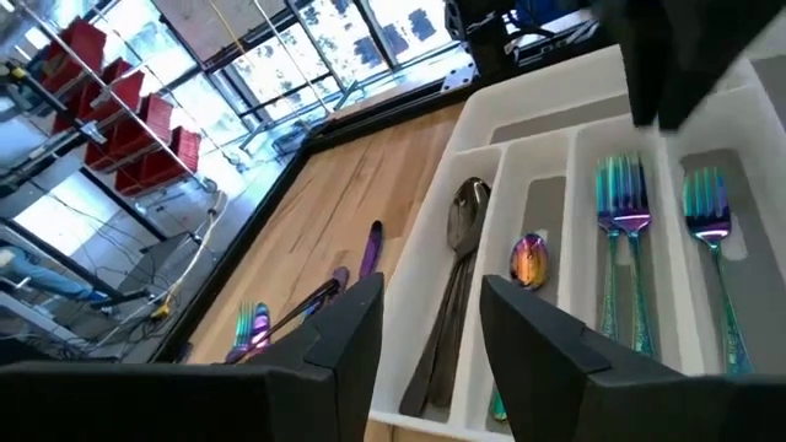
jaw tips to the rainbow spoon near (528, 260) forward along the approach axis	16.7 centimetres
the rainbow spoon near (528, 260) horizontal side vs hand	right
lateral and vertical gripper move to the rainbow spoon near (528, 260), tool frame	right by 8.5 centimetres, down by 6.8 centimetres
